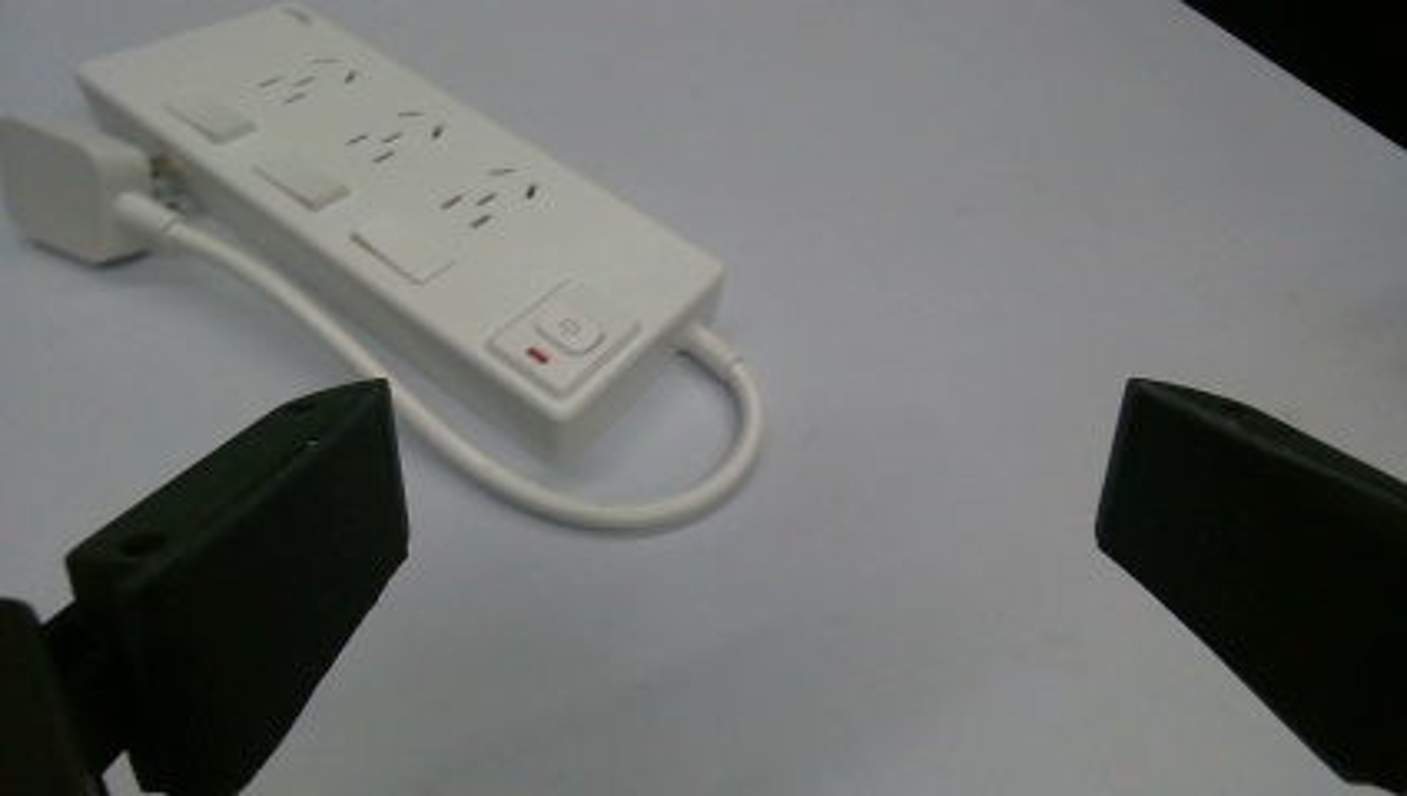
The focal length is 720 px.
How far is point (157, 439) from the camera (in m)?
0.189
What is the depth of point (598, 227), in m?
0.235
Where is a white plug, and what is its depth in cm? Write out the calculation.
Pixel: (71, 167)
Endpoints: (76, 124), (76, 257)
Apparent size = 257 - 124 = 133 px
Actual size: about 3.8 cm
Depth = focal length * actual size / apparent size = 720 * 3.8 / 133 = 20.6 cm
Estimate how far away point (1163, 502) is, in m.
0.082
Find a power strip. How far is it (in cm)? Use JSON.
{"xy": [456, 240], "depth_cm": 22.0}
